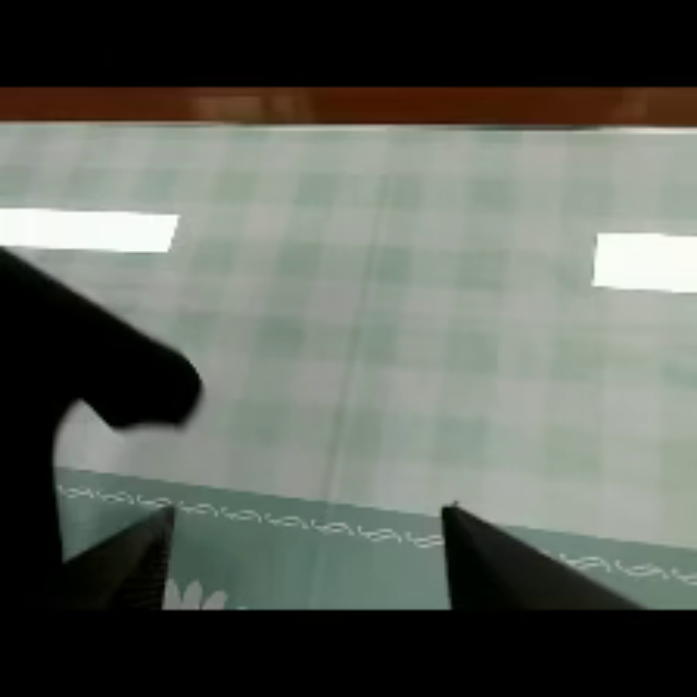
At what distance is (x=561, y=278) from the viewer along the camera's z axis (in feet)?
1.906

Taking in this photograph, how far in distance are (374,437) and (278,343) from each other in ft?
0.389

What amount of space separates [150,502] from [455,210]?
1.181ft

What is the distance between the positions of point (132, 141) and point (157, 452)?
35.0 centimetres

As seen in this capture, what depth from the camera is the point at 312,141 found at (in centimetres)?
69.3

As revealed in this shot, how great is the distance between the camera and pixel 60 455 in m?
0.590

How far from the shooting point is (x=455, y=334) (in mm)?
575

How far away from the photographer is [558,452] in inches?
20.46

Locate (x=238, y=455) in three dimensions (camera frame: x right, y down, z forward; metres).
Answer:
(-0.051, 0.054, 0.562)

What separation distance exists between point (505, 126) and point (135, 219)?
0.359 m

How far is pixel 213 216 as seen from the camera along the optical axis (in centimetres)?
67.2

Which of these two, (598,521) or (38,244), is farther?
(38,244)

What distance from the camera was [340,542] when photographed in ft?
1.694

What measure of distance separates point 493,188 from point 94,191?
0.385 m

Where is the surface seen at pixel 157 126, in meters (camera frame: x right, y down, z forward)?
(-0.151, -0.271, 0.739)

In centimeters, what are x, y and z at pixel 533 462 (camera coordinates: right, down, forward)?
(16.8, 5.5, 52.0)

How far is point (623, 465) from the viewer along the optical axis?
507 millimetres

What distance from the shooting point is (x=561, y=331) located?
56.1cm

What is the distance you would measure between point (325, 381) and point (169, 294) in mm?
171
